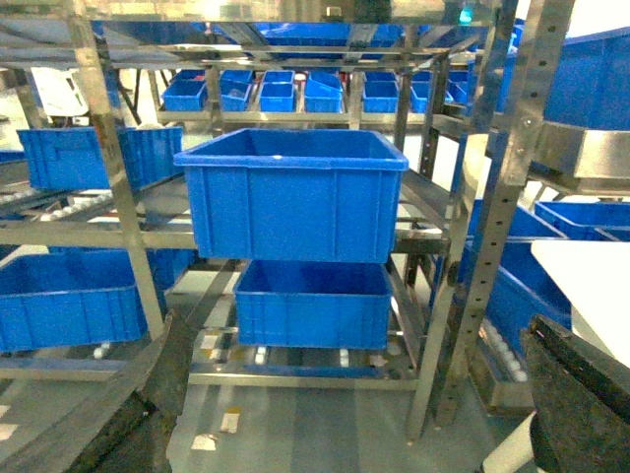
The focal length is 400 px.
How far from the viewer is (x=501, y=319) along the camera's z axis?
1.046 metres

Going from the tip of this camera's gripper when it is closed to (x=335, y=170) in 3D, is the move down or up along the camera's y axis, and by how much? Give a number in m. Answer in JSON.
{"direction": "up", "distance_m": 0.132}

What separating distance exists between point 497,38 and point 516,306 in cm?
62.5

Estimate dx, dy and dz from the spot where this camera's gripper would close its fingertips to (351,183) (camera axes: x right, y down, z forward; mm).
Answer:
(35, -115, 501)

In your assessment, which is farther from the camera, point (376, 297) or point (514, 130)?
point (376, 297)

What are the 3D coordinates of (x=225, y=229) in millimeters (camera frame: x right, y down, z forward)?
(-157, -26, 641)

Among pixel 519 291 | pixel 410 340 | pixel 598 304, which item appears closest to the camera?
pixel 598 304

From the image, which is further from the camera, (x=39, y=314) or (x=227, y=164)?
(x=39, y=314)

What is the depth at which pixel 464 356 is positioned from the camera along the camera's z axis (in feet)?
3.323

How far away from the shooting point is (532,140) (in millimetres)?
720

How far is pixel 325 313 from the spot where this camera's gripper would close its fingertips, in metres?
0.978

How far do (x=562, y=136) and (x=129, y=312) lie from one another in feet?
3.554

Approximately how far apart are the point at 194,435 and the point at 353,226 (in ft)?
2.951

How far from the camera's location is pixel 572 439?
0.266ft

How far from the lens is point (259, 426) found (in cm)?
118.8

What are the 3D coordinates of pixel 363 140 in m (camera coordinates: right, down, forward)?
(0.103, -0.266, 1.008)

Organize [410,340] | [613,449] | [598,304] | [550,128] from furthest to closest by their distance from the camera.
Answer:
1. [410,340]
2. [550,128]
3. [598,304]
4. [613,449]

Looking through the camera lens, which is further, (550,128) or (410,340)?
(410,340)

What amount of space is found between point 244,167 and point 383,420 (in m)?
0.953

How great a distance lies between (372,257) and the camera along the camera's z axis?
0.655m

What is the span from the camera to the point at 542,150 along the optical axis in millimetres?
708

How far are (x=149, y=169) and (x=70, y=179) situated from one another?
20.7 cm

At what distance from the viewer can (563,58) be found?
2.592 ft

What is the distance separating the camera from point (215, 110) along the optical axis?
4.602ft

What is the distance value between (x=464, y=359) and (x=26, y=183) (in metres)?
1.478

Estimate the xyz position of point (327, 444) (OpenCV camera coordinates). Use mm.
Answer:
(12, 578, 1139)

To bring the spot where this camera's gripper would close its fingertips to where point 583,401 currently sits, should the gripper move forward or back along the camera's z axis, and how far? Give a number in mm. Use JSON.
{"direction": "back", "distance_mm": 24}
